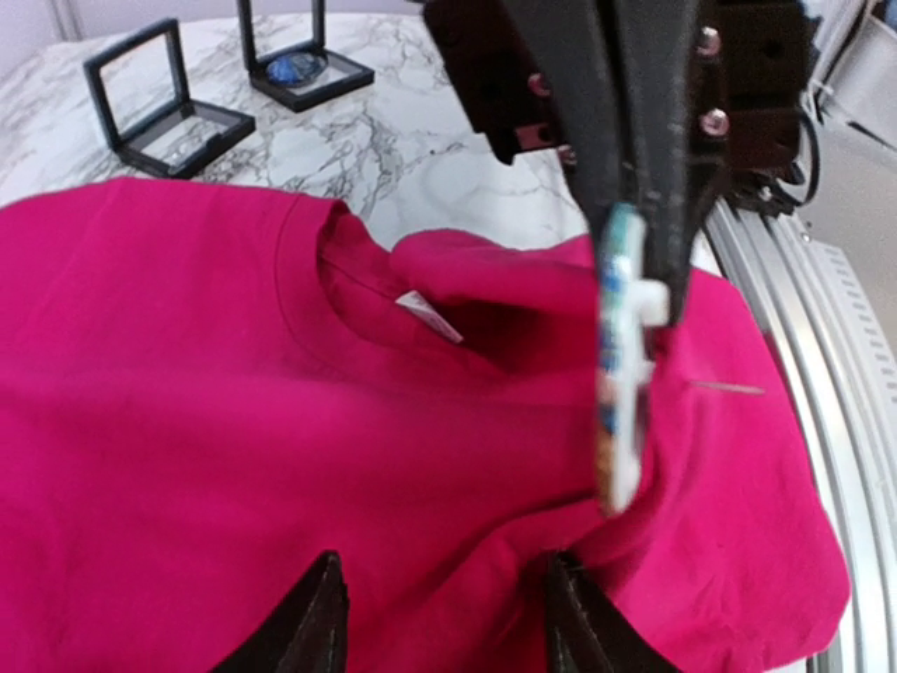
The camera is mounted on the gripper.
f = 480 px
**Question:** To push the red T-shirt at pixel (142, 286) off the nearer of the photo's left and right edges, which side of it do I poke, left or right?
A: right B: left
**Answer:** A

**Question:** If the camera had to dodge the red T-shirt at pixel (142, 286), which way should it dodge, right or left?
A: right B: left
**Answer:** A

